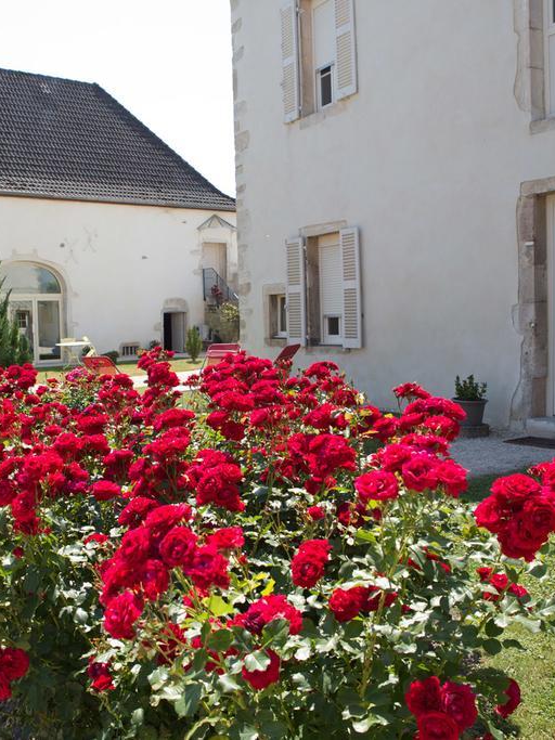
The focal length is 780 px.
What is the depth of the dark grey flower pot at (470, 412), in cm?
750.4
